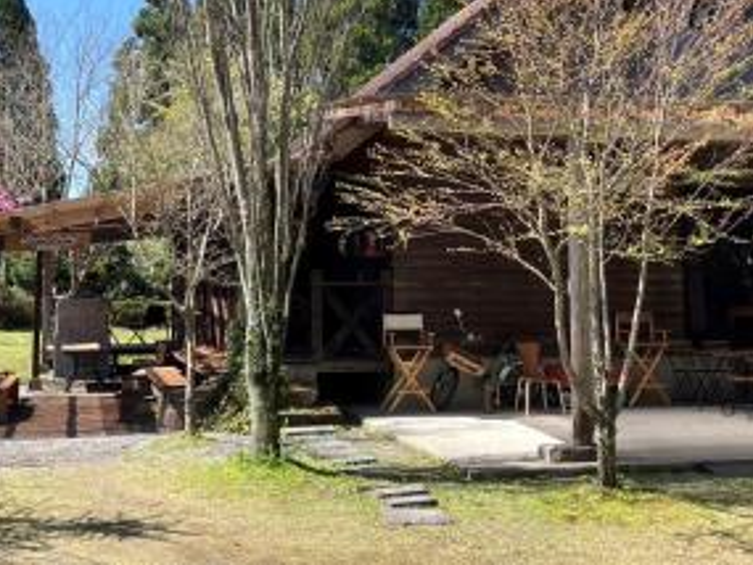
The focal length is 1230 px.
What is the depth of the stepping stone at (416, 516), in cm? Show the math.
Edges: (385, 516), (448, 516)
Physical size: about 33.8 cm
Size in pixels = 448 - 385 = 63 px
Distance = focal length * physical size / size in pixels = 1230 * 33.8 / 63 = 659.9 cm
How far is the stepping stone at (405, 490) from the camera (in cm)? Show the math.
Edges: (374, 494), (427, 488)
Physical size: about 30.7 cm
Size in pixels = sqrt((427 - 374)^2 + (494 - 488)^2) = 53 px
Distance = focal length * physical size / size in pixels = 1230 * 30.7 / 53 = 712.5 cm
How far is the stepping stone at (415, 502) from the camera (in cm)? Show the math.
Edges: (385, 502), (438, 501)
Physical size: about 29.8 cm
Size in pixels = sqrt((438 - 385)^2 + (502 - 501)^2) = 53 px
Distance = focal length * physical size / size in pixels = 1230 * 29.8 / 53 = 691.6 cm
